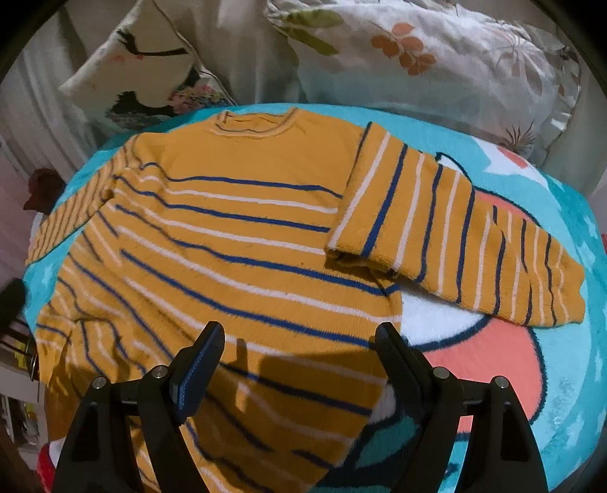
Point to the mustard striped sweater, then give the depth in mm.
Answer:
(235,242), 184 mm

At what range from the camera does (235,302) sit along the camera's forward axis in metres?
0.160

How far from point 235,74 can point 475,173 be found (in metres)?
0.452

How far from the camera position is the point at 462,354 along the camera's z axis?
12.5cm

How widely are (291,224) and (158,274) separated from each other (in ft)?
0.407

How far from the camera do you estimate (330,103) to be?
322 millimetres

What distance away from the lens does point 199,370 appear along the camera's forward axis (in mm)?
76

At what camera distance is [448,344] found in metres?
0.131

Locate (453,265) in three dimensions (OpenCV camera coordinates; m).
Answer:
(0.117, 0.003, 0.151)

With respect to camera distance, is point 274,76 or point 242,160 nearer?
point 242,160

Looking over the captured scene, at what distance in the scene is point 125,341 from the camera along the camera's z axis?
14.9 centimetres

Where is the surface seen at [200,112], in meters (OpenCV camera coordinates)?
(-0.190, -0.283, 0.349)

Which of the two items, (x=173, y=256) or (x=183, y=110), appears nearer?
(x=173, y=256)

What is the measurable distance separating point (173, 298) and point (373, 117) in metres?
0.329

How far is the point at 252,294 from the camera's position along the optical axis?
161 mm

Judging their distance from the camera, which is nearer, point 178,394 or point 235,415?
point 178,394

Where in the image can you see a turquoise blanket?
[561,379]

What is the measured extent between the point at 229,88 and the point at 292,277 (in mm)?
430

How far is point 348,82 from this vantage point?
26.6 cm
